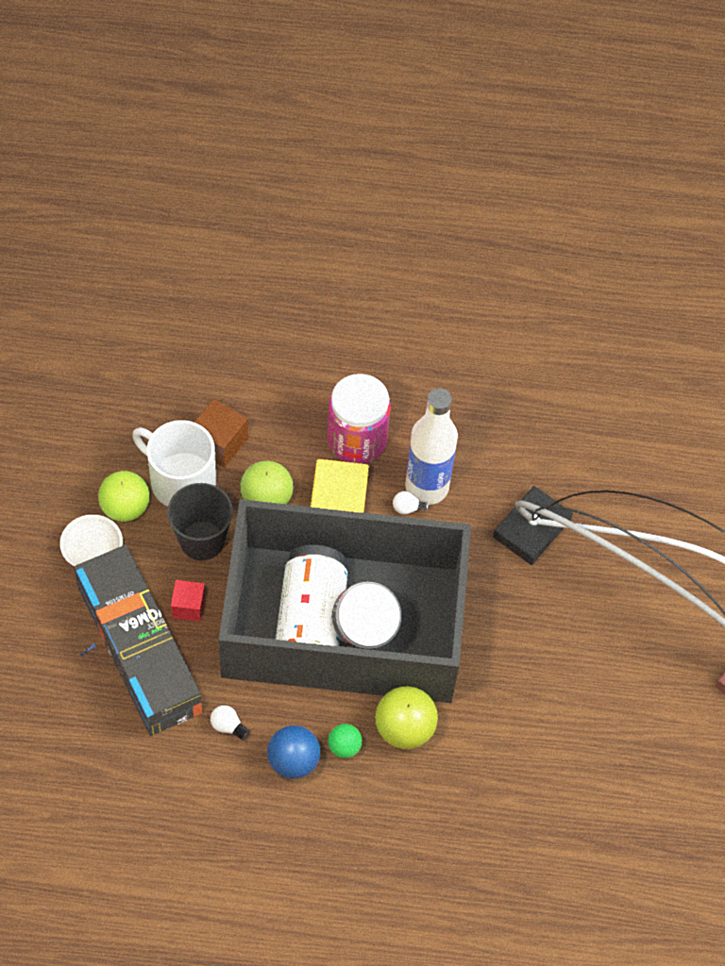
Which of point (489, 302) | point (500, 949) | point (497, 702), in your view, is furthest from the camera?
point (489, 302)

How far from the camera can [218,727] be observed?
8.180ft

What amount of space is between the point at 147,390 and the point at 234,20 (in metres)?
0.686

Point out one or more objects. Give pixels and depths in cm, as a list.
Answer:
- mug (177,457): 270.0 cm
- bowl (89,538): 263.5 cm

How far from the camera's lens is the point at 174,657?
248.8 centimetres

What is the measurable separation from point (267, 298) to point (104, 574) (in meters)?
0.522

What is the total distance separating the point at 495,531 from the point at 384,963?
1.963 feet

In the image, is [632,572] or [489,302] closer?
[632,572]

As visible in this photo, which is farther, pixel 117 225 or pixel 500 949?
pixel 117 225

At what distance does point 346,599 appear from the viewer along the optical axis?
8.175ft

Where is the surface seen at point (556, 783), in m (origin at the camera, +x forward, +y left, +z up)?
(2.500, -0.246, -0.381)

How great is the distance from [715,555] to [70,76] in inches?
50.16

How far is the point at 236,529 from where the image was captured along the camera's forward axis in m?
2.520

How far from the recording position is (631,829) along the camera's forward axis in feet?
8.120

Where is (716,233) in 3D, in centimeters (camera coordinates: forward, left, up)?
(292.2, -52.5, 37.0)

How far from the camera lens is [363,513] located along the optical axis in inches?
99.95

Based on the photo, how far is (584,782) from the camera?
2.502 meters

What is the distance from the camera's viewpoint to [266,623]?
8.489 feet
